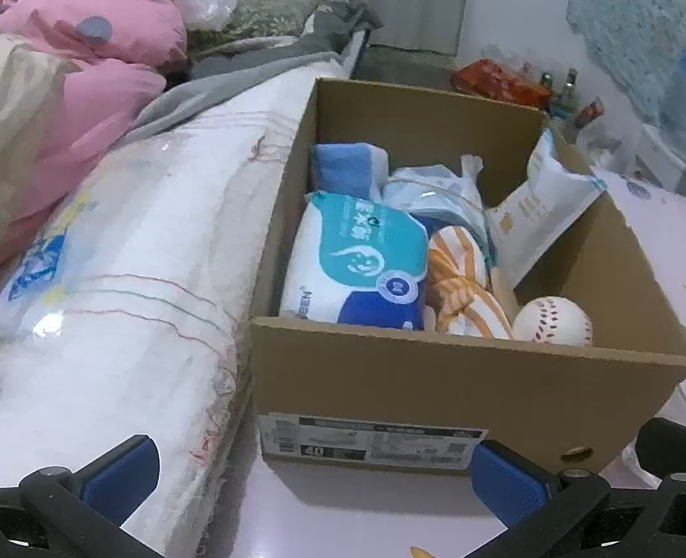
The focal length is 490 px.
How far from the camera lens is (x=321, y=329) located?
18.5 cm

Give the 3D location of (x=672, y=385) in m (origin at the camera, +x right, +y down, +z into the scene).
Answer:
(0.164, 0.048, 0.197)

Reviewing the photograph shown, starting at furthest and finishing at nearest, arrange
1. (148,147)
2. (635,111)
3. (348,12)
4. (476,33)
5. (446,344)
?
(476,33) → (635,111) → (348,12) → (148,147) → (446,344)

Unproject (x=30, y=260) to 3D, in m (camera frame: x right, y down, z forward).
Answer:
(-0.200, -0.016, 0.268)

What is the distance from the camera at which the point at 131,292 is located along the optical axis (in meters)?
0.255

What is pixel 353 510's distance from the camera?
237 mm

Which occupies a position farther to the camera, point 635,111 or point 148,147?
point 635,111

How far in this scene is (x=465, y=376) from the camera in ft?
0.648

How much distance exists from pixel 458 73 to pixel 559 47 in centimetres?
76.9

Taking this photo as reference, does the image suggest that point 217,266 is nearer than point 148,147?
Yes

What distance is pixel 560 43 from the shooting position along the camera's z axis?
2.330m

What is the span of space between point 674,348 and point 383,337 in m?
0.158

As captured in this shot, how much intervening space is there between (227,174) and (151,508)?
25.4 centimetres

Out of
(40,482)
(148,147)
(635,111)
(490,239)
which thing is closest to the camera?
(40,482)

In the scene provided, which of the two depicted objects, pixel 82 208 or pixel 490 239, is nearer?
pixel 82 208

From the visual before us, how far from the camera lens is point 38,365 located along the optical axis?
21.5 cm

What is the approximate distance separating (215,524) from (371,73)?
2393 mm

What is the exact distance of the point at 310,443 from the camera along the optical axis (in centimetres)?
23.9

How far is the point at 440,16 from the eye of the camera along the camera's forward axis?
2583 millimetres

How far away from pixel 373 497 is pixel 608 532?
18.5 cm

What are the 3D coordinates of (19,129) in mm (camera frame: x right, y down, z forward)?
(-214, -106, 264)

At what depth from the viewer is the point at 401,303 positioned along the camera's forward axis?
0.765 ft

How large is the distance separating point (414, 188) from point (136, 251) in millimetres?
231
